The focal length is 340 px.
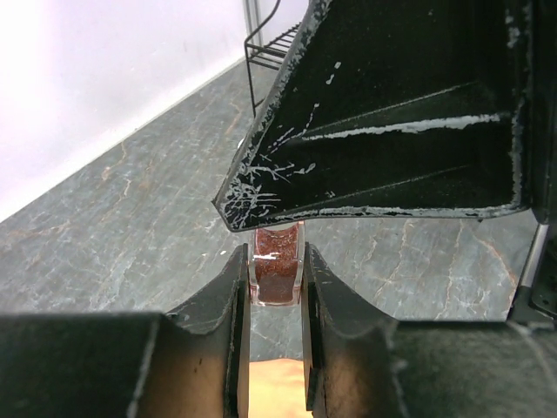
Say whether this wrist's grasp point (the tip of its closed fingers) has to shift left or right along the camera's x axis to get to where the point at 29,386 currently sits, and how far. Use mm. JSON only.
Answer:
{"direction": "left", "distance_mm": 21}

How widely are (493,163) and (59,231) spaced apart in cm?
61.3

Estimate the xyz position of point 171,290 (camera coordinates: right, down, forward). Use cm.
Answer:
(-15.0, 10.8, 45.8)

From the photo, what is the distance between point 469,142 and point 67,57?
26.69 inches

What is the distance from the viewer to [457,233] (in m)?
0.49

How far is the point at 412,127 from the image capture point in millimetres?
77

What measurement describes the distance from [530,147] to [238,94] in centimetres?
74.8

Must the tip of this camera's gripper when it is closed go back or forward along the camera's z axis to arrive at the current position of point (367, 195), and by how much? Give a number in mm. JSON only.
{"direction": "back", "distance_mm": 53}

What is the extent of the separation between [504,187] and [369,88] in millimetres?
37

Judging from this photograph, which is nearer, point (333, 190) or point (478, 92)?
point (478, 92)

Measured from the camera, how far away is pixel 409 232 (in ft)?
1.62

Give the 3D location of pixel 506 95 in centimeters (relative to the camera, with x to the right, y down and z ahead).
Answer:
(4.2, -2.1, 6.3)

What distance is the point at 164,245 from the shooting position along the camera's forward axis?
507 mm

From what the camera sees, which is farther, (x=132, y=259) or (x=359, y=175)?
(x=132, y=259)

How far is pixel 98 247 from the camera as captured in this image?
1.675 feet

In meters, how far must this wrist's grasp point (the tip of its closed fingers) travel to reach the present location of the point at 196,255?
0.37

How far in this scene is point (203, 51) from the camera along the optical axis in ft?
2.60

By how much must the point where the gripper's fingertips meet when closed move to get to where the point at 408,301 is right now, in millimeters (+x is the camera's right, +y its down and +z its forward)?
(159, 97, 278)

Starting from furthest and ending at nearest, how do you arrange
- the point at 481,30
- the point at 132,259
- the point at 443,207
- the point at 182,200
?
the point at 182,200 → the point at 132,259 → the point at 443,207 → the point at 481,30

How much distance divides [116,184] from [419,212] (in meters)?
0.61

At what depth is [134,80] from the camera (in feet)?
2.23

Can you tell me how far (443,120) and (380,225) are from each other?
1.472ft

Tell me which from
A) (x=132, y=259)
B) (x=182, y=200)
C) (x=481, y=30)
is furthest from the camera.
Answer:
(x=182, y=200)

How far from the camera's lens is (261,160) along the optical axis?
0.10 meters

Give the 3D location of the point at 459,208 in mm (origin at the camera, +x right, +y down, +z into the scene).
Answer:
(44, 0, 83)

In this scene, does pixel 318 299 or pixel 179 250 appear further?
pixel 179 250

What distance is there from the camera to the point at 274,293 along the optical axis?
100 mm
